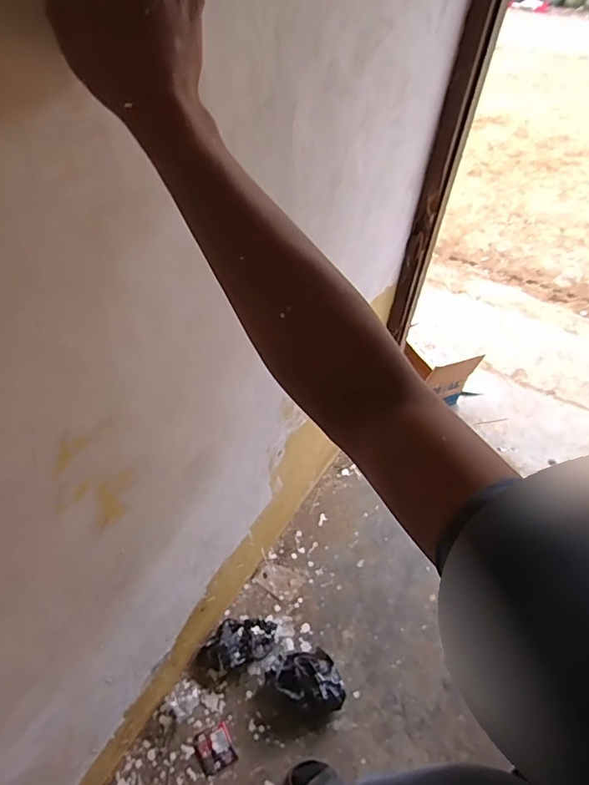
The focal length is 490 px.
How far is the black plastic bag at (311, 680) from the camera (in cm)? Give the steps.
Endpoints: (265, 680), (342, 680)
Real span ≈ 20.7 cm
Span in pixels = 342 − 265 = 77 px
Depth = focal length × real span / span in pixels = 490 × 20.7 / 77 = 131.7 cm
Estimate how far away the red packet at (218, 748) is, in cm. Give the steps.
Endpoints: (205, 729), (223, 769)
Real span ≈ 11.2 cm
Span in pixels = √((223 − 205)² + (769 − 729)²) = 44 px
Depth = focal length × real span / span in pixels = 490 × 11.2 / 44 = 124.7 cm
